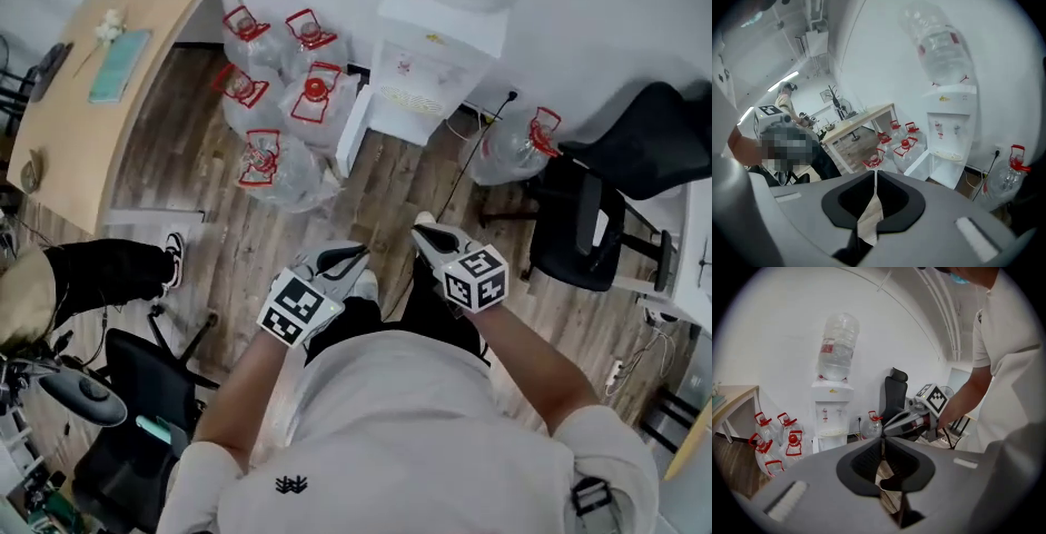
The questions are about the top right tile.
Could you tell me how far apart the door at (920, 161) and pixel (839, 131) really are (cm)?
84.3 cm

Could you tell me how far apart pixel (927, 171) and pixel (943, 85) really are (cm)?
69.1 cm

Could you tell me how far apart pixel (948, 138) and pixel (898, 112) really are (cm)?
72.9 cm

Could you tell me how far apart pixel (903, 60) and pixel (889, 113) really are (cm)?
73.4 cm

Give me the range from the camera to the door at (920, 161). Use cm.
That's 57.3 cm.

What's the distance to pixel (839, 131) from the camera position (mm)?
874 mm from the camera.

